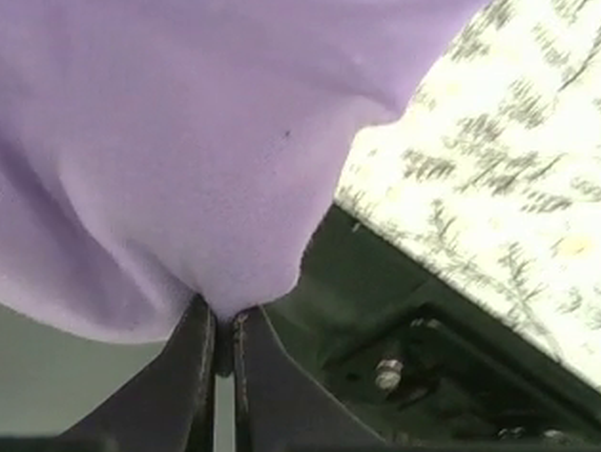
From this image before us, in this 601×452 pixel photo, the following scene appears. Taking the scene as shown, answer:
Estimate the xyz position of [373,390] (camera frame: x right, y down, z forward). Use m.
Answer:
(0.032, 0.074, 0.346)

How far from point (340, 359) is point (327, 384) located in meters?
0.016

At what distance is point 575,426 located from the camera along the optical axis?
0.327 m

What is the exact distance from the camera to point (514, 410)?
0.333 meters

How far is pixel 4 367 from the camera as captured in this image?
1.324ft

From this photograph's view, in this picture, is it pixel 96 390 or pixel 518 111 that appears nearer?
pixel 518 111

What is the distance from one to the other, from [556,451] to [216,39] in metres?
0.170

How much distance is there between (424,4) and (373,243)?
10.5cm

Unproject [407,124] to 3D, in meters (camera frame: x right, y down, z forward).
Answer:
(0.034, -0.033, 0.249)

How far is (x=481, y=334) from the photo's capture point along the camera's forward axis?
0.312 m

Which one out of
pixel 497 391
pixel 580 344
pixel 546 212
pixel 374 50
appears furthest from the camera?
pixel 497 391

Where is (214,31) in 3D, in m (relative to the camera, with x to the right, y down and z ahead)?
(-0.023, -0.051, 0.193)

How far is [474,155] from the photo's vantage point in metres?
0.252

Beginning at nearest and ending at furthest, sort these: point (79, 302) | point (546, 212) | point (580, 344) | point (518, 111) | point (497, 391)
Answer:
point (79, 302) < point (518, 111) < point (546, 212) < point (580, 344) < point (497, 391)

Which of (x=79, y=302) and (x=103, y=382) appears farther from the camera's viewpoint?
(x=103, y=382)

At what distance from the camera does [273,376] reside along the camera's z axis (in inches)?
3.89

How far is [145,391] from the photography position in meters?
0.092

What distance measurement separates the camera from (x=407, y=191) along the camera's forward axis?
268 millimetres

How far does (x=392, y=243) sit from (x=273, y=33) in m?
0.113

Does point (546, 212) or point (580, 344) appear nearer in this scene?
point (546, 212)

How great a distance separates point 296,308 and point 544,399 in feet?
0.366

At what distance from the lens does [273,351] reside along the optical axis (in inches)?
4.33

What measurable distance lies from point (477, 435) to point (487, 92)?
17.4cm
